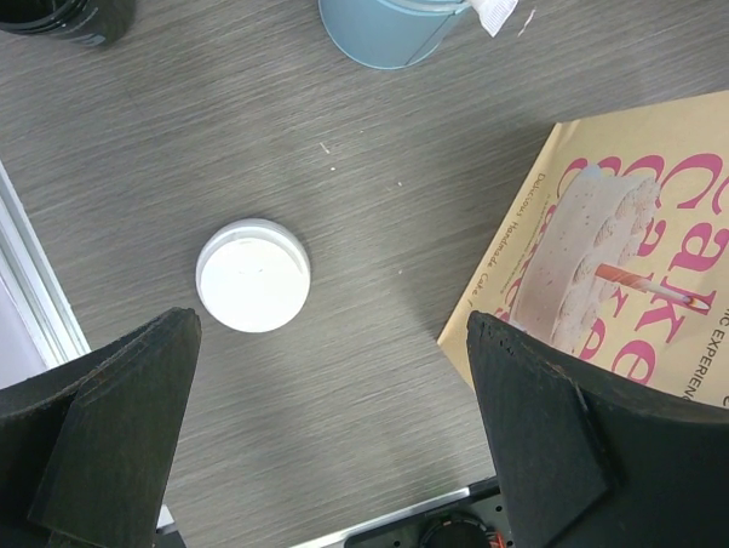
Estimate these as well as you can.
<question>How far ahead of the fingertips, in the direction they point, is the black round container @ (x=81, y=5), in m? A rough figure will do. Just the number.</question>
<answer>0.20</answer>
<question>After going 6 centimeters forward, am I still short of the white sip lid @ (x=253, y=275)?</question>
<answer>Yes</answer>
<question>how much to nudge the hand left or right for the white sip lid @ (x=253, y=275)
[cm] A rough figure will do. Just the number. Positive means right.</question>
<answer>-6</answer>
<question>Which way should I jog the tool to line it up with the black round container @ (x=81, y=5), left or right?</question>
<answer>left</answer>
